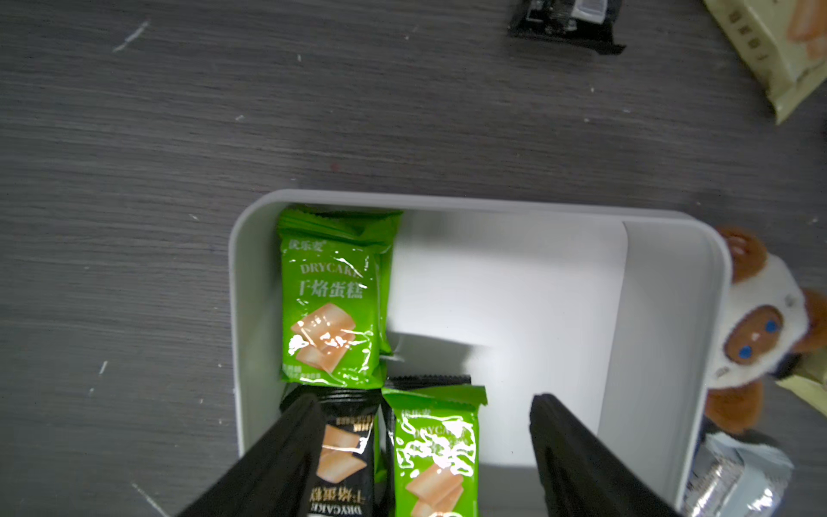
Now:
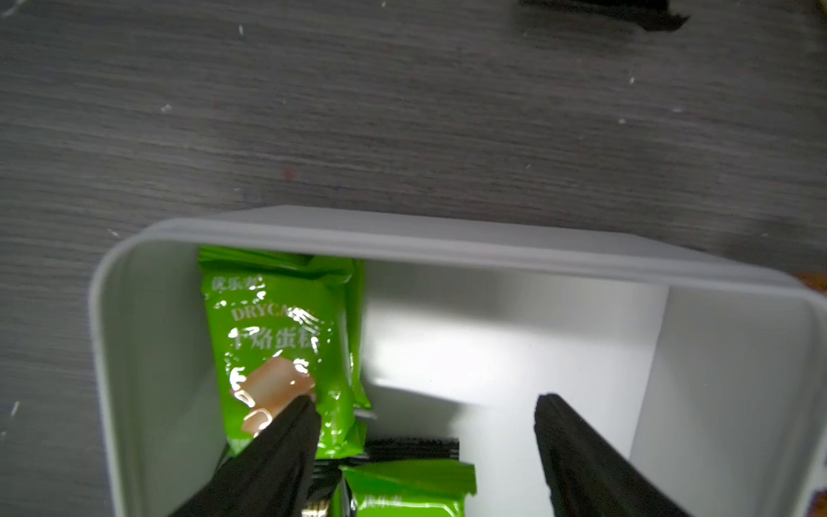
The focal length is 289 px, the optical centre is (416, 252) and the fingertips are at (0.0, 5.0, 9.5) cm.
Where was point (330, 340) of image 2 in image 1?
[369, 293]
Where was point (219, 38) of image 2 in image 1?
[282, 64]
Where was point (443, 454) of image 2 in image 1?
[459, 382]
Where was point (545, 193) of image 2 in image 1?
[532, 176]
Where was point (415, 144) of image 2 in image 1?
[431, 140]
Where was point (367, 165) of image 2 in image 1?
[395, 158]
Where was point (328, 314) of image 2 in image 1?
[370, 273]
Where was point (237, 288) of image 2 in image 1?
[307, 249]
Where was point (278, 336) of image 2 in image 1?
[332, 287]
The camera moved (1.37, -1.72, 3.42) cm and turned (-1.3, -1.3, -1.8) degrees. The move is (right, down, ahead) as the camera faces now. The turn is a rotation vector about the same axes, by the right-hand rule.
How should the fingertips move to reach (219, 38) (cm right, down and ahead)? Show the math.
In image 1: (282, 64)
Lens distortion: small
With the camera's turn undone = (282, 64) rotated by (1.3, 1.3, 1.8) degrees = (294, 52)
Shift in x = 294 − 219 = 75 px
Pixels from centre = 294 − 416 = -122 px
Depth = (focal length × move right − pixels from centre × move ahead) ÷ shift = (289 × 1.37 − (-122) × 3.42) ÷ 75 = (395.93 − (-417.24)) ÷ 75 = 813.17 ÷ 75 = 10.8 cm
Right of the camera ≈ -7.4 cm
Down from the camera ≈ -7.5 cm
From the fingertips = (right, down, depth) − fingertips = (-7.4, -7.5, 10.8) − (0.0, 5.0, 9.5) = (-7.4, -12.5, 1.3) cm
Between the fingers? no
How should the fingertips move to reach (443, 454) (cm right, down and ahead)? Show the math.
In image 1: (459, 382)
Lens distortion: small
With the camera's turn undone = (459, 382) rotated by (1.3, 1.3, 1.8) degrees = (461, 376)
Shift in y = 376 − 454 = -78 px
Pixels from centre = 376 − 252 = 124 px
Depth = (focal length × move down − pixels from centre × move ahead) ÷ shift = (289 × (-1.72) − 124 × 3.42) ÷ (-78) = (-497.08 − 424.08) ÷ (-78) = -921.16 ÷ (-78) = 11.8 cm
Right of the camera ≈ 1.1 cm
Down from the camera ≈ 7.8 cm
From the fingertips = (right, down, depth) − fingertips = (1.1, 7.8, 11.8) − (0.0, 5.0, 9.5) = (1.1, 2.8, 2.3) cm
Between the fingers? no
